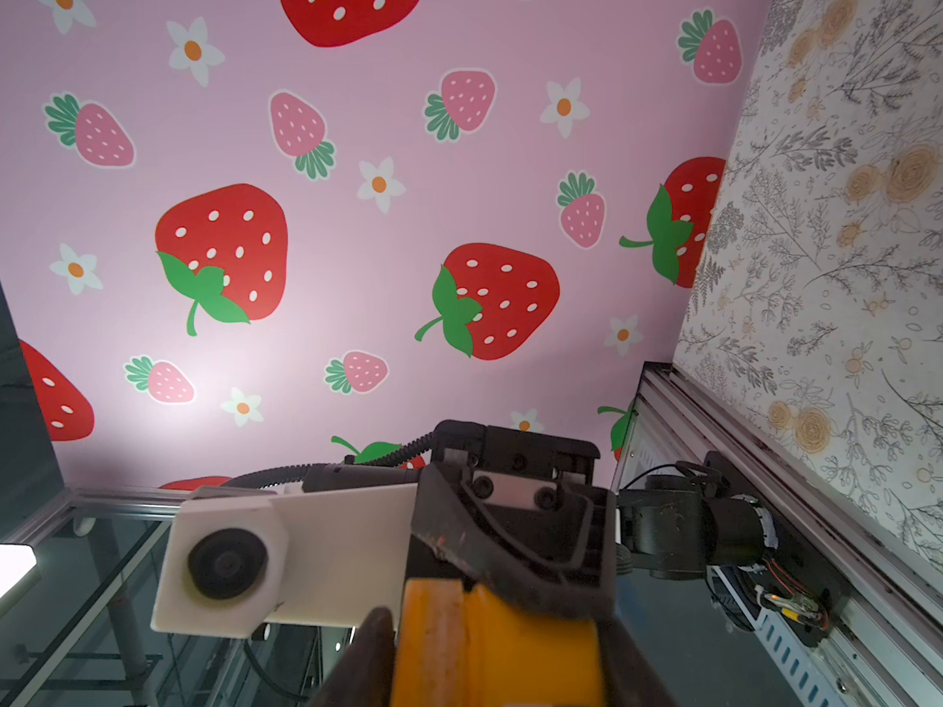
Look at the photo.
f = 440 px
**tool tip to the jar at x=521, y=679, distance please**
26 mm from the fingertips.

